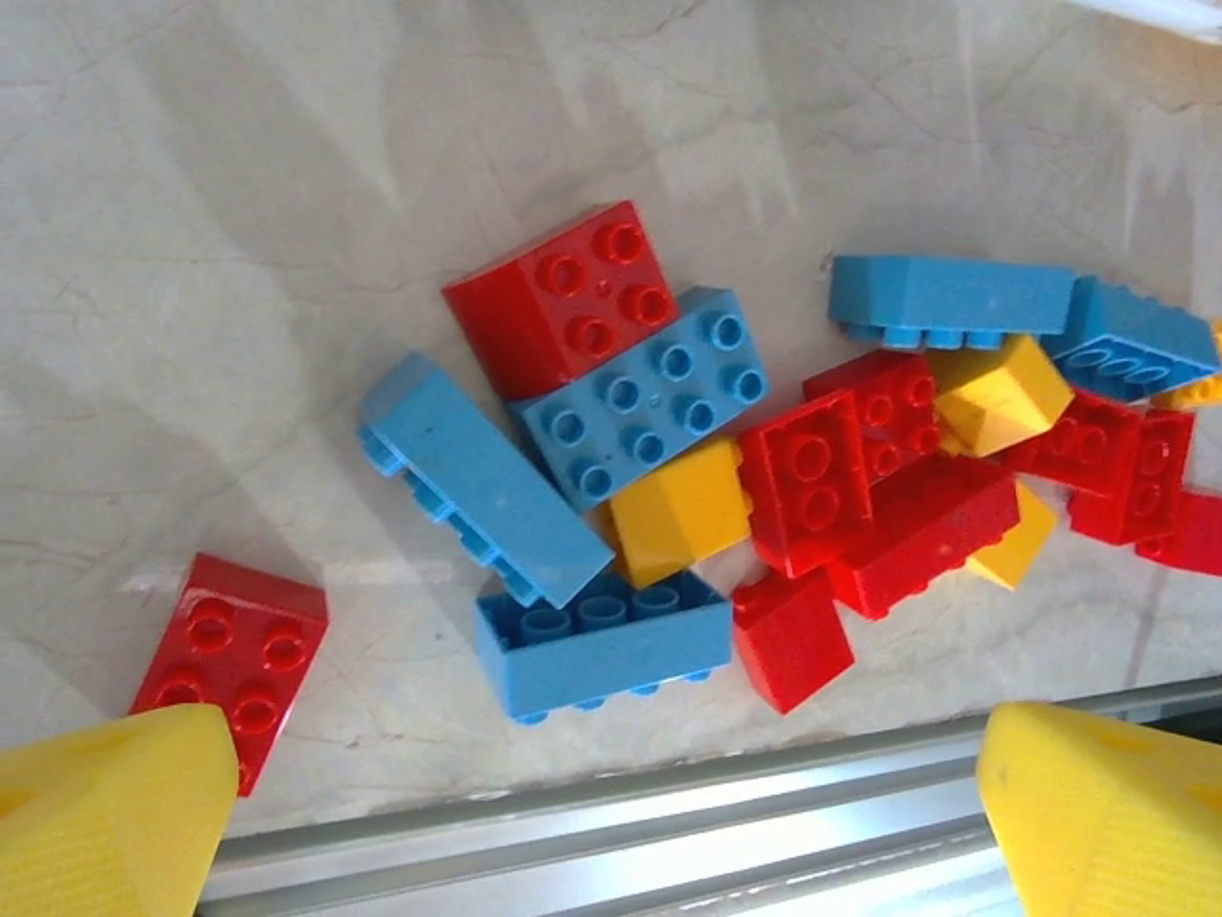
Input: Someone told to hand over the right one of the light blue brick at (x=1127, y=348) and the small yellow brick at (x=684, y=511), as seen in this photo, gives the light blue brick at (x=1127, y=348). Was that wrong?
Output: no
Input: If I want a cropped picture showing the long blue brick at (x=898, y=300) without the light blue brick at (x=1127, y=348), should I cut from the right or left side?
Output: right
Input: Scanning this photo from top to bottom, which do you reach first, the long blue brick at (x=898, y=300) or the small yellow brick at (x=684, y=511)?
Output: the long blue brick
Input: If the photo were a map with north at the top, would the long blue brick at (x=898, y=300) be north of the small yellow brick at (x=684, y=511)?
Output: yes
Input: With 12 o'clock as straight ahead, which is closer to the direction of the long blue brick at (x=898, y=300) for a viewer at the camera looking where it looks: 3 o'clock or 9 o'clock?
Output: 3 o'clock
